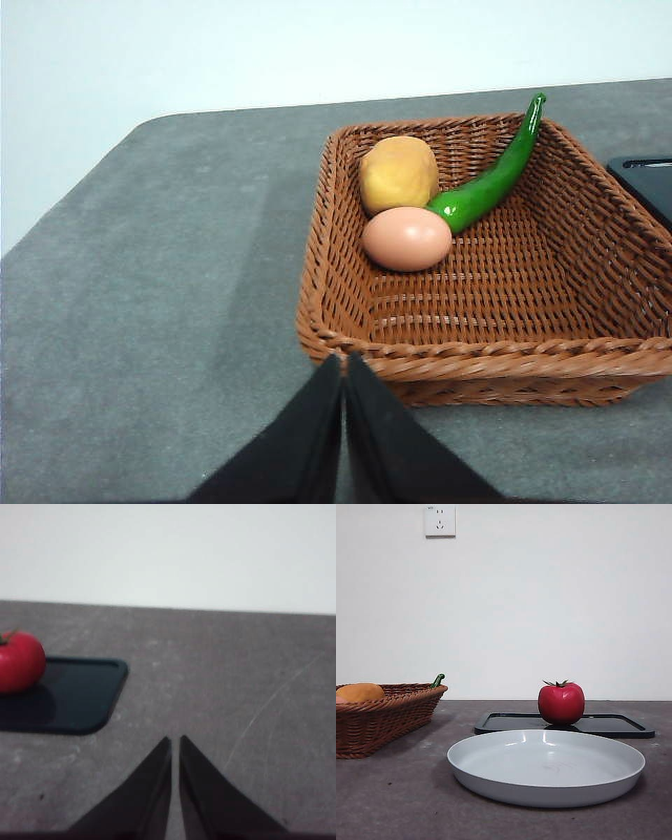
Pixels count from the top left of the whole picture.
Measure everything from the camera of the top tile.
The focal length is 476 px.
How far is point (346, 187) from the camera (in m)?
0.357
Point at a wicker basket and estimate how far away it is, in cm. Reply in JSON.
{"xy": [347, 316], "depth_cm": 26.1}
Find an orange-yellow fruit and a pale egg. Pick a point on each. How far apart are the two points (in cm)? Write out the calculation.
Orange-yellow fruit: pixel (399, 173), depth: about 34.6 cm
Pale egg: pixel (409, 237), depth: about 30.5 cm
Gap in the image plane: about 4.8 cm
Depth gap = 34.6 - 30.5 = 4.1 cm
Distance = sqrt(gap in the image plane^2 + depth gap^2) = sqrt(4.8^2 + 4.1^2) = 6.3 cm
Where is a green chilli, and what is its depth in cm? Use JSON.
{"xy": [494, 179], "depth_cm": 37.2}
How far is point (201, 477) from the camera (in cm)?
22.3
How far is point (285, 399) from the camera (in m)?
0.257
